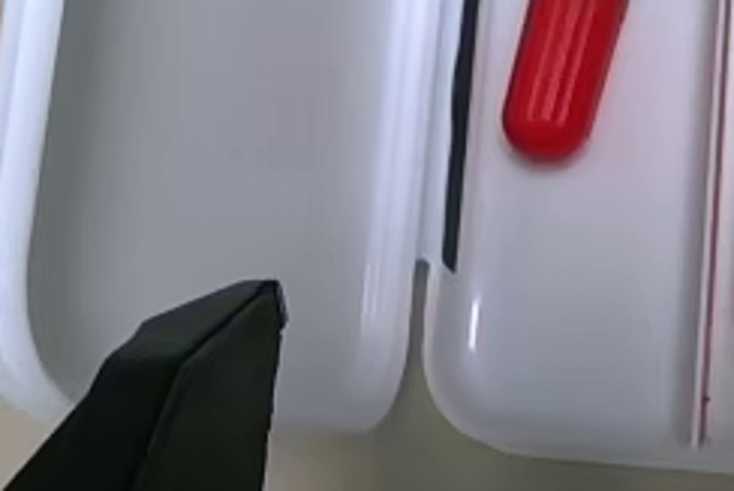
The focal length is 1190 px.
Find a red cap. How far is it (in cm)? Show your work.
Position in the image: (576, 10)
Endpoints: (518, 53), (605, 78)
Apparent size = √((605 − 518)² + (78 − 53)²) = 91 px
Real size ≈ 1.6 cm
Depth = focal length × real size ÷ apparent size = 1190 × 1.6 ÷ 91 = 20.9 cm
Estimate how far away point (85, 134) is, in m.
0.145
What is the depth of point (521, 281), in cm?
21.3
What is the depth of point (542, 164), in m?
0.216
